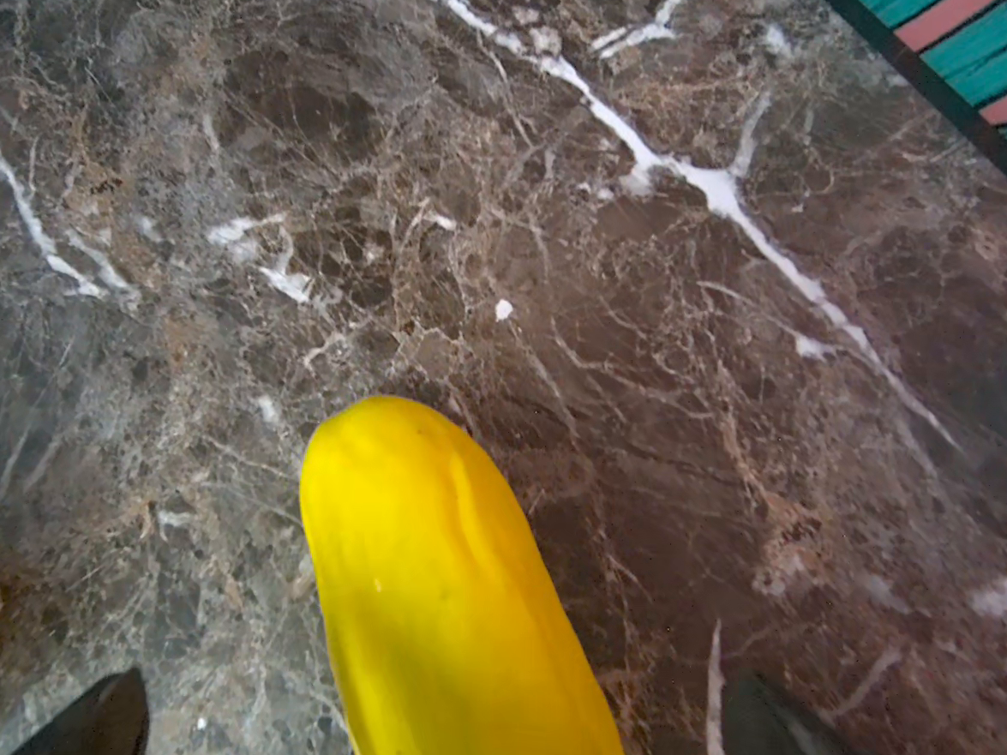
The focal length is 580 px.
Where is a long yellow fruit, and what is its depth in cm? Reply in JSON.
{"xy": [485, 739], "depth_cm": 10.7}
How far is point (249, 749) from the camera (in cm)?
15.3
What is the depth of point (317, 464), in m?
0.140
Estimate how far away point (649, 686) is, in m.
0.154
